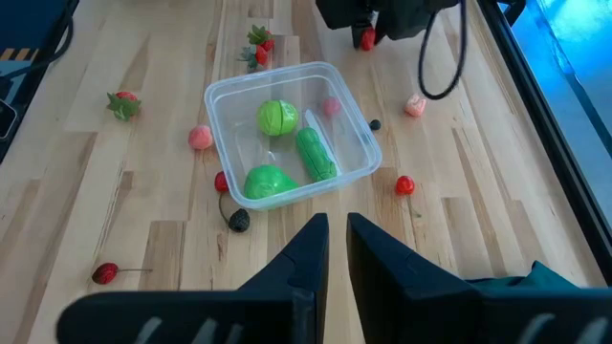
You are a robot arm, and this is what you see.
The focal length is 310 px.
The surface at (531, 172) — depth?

roughly 0.438 meters

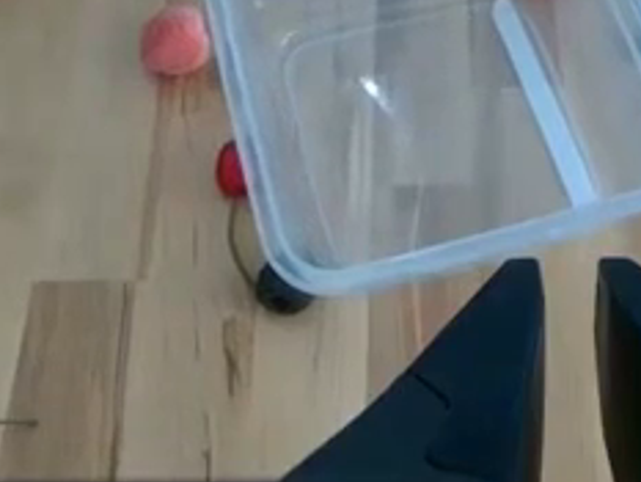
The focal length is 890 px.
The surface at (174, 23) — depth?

roughly 0.404 meters

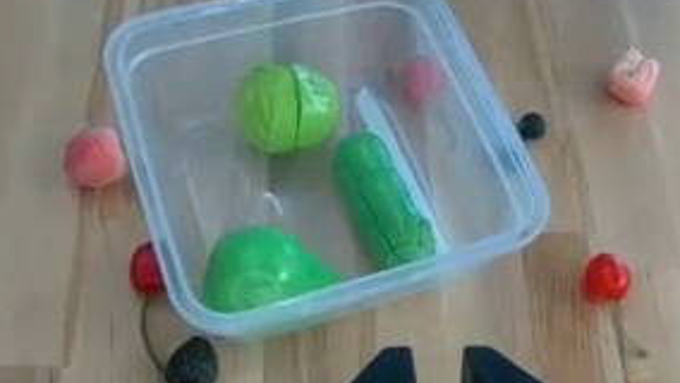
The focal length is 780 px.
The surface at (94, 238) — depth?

roughly 0.390 meters

